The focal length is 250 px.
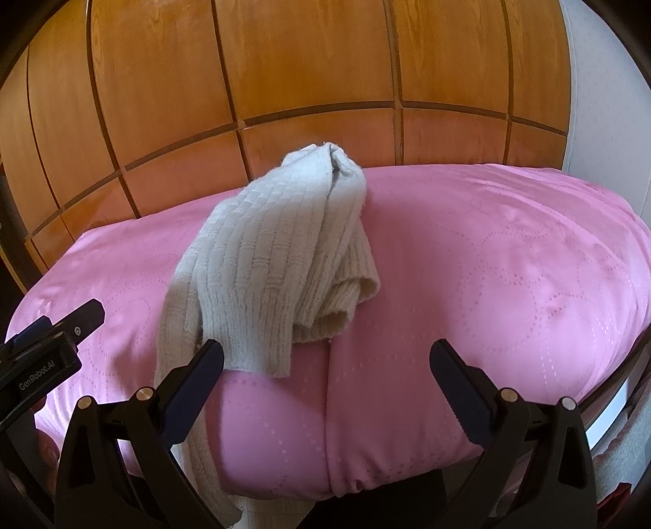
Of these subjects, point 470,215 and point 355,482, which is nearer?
point 355,482

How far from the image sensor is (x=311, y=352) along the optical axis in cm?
19.7

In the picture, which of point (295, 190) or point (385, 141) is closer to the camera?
point (295, 190)

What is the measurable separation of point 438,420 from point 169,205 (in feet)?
2.463

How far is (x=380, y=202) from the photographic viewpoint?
389 millimetres

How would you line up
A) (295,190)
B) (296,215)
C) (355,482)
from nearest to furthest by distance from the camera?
1. (355,482)
2. (296,215)
3. (295,190)

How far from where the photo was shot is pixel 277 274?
200 millimetres

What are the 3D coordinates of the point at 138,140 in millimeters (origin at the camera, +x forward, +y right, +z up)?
(452, -479, 339)

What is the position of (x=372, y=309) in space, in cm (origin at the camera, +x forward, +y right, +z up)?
(22.1, 4.2, -3.3)

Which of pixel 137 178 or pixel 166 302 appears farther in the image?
pixel 137 178

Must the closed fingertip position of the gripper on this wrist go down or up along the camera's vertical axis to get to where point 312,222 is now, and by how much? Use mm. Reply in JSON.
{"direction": "up", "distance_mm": 88}

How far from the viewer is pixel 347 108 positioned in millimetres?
492

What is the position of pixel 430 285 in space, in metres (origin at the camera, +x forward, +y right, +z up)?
(0.235, 0.105, -0.013)

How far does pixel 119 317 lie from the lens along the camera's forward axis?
0.262 metres

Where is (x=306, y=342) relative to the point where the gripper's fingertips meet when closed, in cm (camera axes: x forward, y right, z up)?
(7.3, -1.5, -2.2)

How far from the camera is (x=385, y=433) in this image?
15.1cm

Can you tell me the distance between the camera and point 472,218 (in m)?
0.322

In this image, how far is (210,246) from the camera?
0.746 feet

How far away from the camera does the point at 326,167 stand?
0.383m

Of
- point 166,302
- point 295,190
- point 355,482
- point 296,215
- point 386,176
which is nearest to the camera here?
point 355,482

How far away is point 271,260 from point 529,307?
0.853ft

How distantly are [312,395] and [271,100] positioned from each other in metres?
0.569

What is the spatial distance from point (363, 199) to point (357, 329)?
180mm

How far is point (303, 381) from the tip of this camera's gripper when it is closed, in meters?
0.074

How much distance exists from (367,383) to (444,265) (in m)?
0.155

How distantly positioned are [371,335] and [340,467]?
11.1cm

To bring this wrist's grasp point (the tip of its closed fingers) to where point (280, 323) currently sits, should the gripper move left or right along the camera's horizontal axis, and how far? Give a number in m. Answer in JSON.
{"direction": "left", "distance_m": 0.033}
